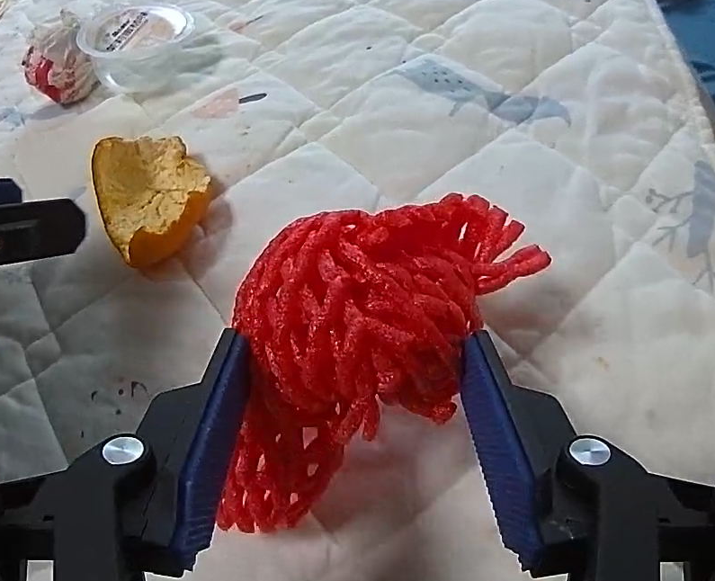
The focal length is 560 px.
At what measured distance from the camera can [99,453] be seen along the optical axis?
76 mm

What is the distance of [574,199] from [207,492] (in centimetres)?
16.4

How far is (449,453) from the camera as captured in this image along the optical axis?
155mm

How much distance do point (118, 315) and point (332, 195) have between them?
98 mm

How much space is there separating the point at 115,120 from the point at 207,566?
24.0cm

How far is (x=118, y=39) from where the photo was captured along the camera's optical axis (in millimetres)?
278

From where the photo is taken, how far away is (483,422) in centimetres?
10.1

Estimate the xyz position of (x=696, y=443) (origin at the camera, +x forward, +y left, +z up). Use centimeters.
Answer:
(13.7, -9.8, -4.9)

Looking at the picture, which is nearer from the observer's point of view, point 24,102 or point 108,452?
point 108,452

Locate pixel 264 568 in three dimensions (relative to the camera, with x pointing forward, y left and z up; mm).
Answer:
(145, 26, -81)

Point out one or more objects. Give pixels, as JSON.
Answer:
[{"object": "red foam net", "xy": [360, 308]}]

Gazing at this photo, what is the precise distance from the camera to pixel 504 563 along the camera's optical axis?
5.28 inches

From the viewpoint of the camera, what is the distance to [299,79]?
0.876 feet

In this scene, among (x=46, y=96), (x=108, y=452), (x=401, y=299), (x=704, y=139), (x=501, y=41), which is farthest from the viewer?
(x=46, y=96)

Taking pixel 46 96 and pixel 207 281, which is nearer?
pixel 207 281

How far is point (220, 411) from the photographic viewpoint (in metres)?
0.096

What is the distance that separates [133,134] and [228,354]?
205 millimetres

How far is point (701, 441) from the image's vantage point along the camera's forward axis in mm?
137
